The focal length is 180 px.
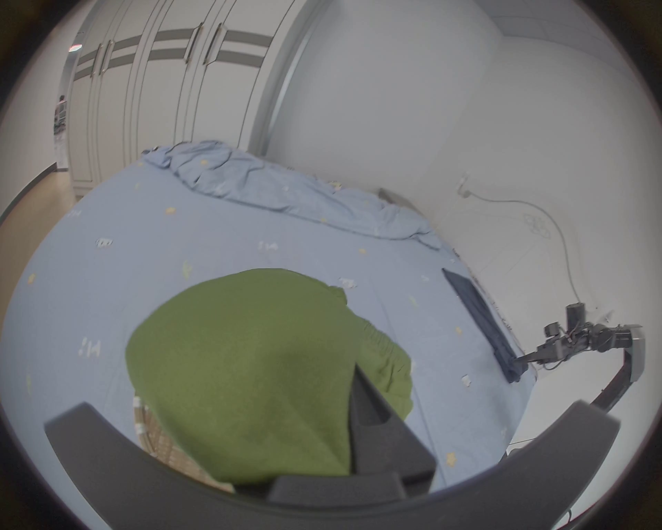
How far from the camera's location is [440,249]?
3.562 ft

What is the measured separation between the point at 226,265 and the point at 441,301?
721 mm

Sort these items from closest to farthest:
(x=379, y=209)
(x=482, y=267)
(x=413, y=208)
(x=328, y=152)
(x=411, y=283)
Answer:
(x=411, y=283) → (x=379, y=209) → (x=482, y=267) → (x=328, y=152) → (x=413, y=208)

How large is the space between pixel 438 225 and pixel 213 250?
163.8 centimetres

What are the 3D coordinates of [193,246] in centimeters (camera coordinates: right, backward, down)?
(-31.0, -33.8, -4.2)

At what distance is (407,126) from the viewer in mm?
1302

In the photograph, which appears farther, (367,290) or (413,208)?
(413,208)

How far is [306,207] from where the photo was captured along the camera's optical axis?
0.64 meters

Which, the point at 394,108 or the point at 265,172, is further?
the point at 394,108

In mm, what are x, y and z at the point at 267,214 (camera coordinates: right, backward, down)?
(-206, -547, -166)

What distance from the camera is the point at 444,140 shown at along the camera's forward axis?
1.40m

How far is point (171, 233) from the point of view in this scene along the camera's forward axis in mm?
331

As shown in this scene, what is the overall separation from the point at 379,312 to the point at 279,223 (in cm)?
39.4

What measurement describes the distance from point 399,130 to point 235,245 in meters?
1.74

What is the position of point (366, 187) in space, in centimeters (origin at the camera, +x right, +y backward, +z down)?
(36.5, -171.3, -79.7)

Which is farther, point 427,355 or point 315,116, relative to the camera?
point 315,116

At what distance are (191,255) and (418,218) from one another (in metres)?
1.13

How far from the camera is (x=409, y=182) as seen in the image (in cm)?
174.5

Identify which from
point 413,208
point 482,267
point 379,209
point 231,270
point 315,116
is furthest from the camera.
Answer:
point 413,208

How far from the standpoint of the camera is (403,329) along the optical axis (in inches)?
16.94

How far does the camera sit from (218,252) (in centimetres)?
36.0

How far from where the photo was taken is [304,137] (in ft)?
4.22

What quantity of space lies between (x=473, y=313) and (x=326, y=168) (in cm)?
156.0
